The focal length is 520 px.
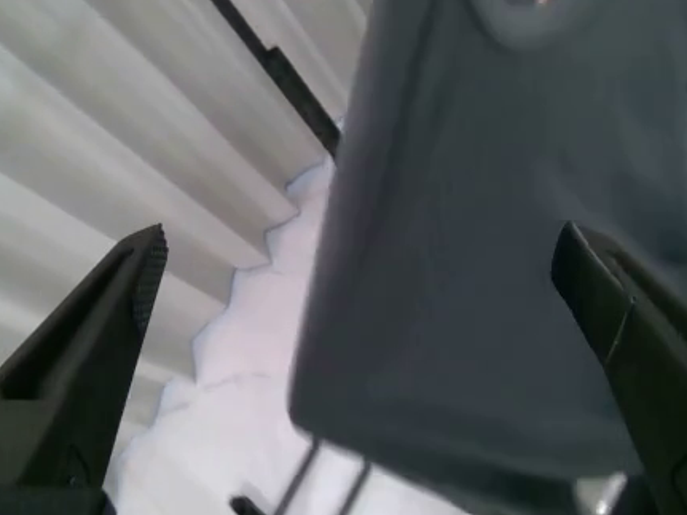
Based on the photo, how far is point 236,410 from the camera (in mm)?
1391

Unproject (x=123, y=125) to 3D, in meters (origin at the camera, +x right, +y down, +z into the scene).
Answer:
(-0.518, -0.312, 1.191)

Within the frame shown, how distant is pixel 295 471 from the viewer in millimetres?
1224

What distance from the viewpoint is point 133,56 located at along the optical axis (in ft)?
3.75

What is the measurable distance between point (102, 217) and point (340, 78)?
84.9cm

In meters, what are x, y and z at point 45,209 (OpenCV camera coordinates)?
(-0.662, -0.106, 1.114)

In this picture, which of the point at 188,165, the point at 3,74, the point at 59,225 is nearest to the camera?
the point at 3,74

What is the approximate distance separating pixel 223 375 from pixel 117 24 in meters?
0.94

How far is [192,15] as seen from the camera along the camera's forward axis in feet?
4.03

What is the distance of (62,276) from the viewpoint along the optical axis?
121.5cm

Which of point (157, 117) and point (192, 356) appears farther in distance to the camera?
point (192, 356)

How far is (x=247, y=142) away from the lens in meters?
1.48

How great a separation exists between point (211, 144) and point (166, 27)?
0.992 feet

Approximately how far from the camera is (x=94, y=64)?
3.623 ft

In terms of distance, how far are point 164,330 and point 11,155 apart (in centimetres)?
64.4

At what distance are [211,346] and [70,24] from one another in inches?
36.27

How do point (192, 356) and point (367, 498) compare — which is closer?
point (367, 498)

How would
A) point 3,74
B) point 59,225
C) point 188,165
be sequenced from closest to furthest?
point 3,74 → point 59,225 → point 188,165

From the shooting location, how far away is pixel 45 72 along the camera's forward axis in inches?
40.55

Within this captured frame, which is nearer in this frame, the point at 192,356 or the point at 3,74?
the point at 3,74

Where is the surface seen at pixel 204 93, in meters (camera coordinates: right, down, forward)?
(-0.361, -0.427, 1.327)

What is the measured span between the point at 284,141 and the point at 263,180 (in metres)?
0.16

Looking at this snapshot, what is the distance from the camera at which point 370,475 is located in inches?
44.49
